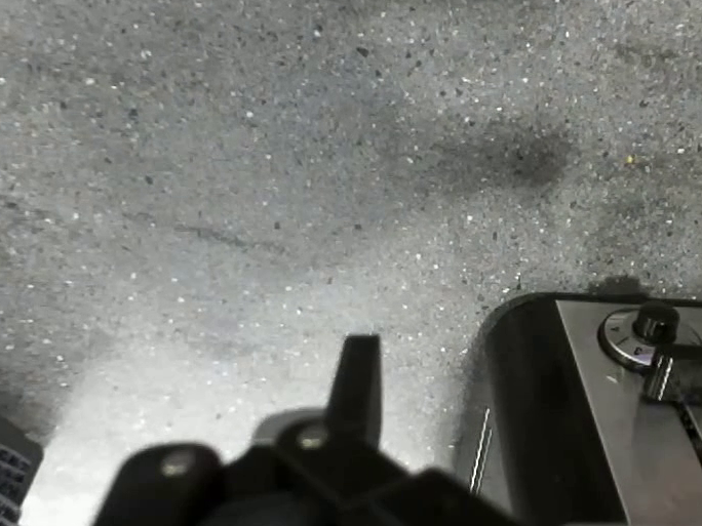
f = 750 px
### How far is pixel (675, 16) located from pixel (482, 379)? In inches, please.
I'd say 8.3 inches.

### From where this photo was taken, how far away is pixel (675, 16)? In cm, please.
31.9 centimeters or so.

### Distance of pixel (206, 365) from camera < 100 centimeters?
yep

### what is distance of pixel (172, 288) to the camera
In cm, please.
It's about 40.8 centimeters away.

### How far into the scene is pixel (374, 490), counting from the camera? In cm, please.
9.7 centimeters, roughly.

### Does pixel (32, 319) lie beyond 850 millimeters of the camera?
nope

